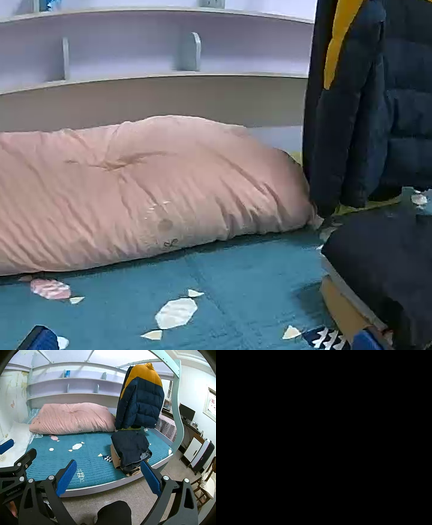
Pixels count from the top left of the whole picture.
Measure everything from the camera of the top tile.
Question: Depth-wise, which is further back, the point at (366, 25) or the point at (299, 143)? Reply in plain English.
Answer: The farther one is the point at (299, 143).

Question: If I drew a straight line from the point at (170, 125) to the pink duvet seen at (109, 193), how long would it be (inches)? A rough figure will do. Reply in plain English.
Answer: About 13 inches, straight-line.

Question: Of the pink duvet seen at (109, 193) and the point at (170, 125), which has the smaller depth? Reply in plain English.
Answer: That's the pink duvet seen at (109, 193).

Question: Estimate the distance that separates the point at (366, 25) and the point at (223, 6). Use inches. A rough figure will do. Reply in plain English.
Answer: Estimated: 28 inches.

